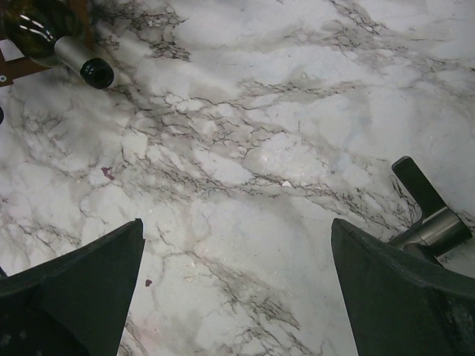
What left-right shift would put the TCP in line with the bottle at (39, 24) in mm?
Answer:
Approximately 214 mm left.
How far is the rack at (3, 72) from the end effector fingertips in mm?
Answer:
Looks like 394 mm.
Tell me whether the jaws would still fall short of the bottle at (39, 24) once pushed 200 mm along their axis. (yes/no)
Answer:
Yes.
